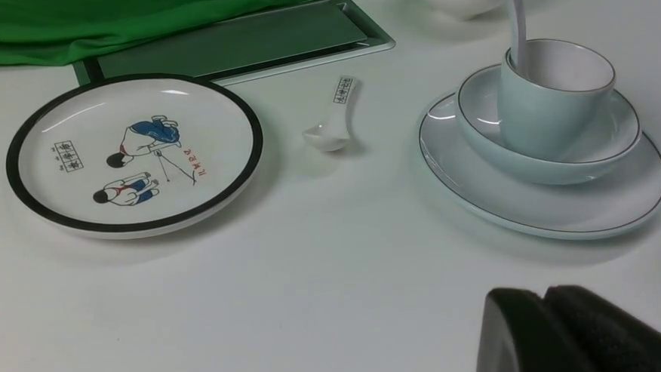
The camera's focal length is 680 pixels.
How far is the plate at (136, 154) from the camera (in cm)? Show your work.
True size ~ 18.7 cm
Opposite edges: (7, 175), (263, 138)
Apparent size = sqrt((263 - 7)**2 + (175 - 138)**2) = 259 px
Distance from the camera = focal length * true size / apparent size = 680 * 18.7 / 259 = 49.1 cm
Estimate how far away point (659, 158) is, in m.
0.52
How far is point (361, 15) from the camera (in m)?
0.71
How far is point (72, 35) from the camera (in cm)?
65.0
